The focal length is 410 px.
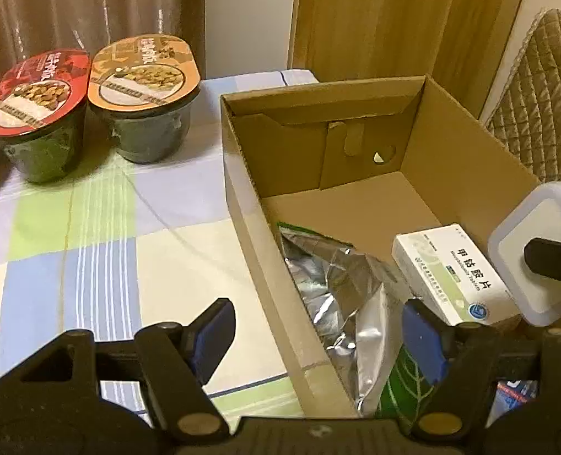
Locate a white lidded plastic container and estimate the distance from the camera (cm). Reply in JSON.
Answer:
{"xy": [551, 216], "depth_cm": 17.5}

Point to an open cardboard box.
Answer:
(252, 209)

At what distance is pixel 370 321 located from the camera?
219mm

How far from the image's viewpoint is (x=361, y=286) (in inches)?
9.55

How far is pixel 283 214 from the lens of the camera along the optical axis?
41.9 centimetres

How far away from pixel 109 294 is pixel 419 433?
33.8cm

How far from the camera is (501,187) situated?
0.32m

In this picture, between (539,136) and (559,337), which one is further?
(539,136)

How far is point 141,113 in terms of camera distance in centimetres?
38.8

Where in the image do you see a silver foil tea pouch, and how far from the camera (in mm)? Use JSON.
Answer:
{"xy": [351, 291], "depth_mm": 245}

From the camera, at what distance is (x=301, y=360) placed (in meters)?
0.23

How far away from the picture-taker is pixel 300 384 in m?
0.26

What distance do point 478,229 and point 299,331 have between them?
233mm

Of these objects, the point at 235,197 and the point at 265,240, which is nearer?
the point at 265,240

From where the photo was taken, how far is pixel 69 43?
121.0cm

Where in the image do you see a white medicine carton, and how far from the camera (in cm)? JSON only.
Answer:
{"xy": [450, 269], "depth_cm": 33.5}

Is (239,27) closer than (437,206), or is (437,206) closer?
(437,206)

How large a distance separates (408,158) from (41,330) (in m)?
0.42

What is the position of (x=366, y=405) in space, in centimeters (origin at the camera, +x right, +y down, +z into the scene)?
(4.1, 8.9, 18.8)

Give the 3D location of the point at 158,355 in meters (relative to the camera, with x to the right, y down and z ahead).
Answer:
(-0.028, 0.029, 0.087)

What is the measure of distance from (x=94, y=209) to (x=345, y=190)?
0.904 feet
